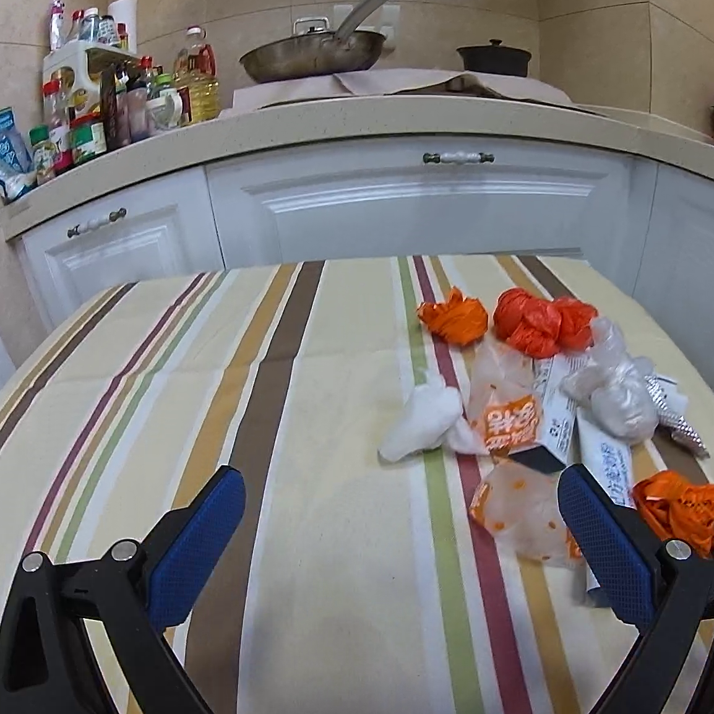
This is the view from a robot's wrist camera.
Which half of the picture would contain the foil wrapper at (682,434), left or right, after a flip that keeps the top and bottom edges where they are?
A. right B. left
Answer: B.
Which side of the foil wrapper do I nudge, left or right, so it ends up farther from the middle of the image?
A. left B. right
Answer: A.
